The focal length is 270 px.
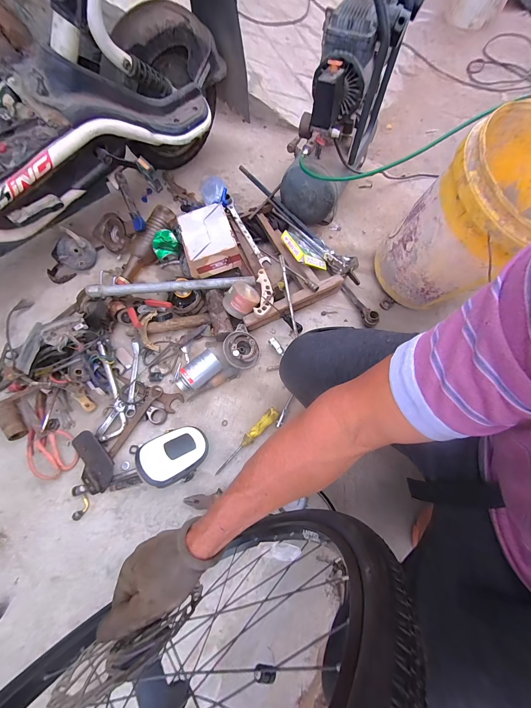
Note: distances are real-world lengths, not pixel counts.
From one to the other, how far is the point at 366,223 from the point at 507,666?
0.99 m

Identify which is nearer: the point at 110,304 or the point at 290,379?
the point at 290,379

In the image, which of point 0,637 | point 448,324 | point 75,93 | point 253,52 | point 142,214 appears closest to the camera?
point 448,324

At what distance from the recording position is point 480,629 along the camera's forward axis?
322 mm

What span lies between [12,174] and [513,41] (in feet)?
6.89

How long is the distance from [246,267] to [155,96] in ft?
1.61

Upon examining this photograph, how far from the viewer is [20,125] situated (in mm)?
622

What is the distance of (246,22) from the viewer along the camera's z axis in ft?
3.65

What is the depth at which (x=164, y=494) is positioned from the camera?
0.61 metres

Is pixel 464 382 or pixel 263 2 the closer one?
pixel 464 382

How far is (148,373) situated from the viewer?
2.337 feet

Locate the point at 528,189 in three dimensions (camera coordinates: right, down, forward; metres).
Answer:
(0.611, -0.383, 0.629)

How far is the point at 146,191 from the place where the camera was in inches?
37.96

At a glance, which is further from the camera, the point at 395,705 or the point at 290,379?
the point at 290,379

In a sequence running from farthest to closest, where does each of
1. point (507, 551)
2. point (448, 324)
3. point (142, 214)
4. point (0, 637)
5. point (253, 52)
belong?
point (253, 52), point (142, 214), point (0, 637), point (507, 551), point (448, 324)

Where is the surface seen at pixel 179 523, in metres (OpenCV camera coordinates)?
(-0.190, 0.376, 0.599)

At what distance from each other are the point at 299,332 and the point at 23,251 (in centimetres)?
94.3

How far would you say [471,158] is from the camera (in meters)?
0.49

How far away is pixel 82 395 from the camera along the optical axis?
2.129 ft

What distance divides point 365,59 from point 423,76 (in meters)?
1.02

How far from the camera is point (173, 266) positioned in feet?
2.77

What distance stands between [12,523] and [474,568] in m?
0.86

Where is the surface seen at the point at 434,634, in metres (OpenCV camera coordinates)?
(0.215, 0.357, 0.344)
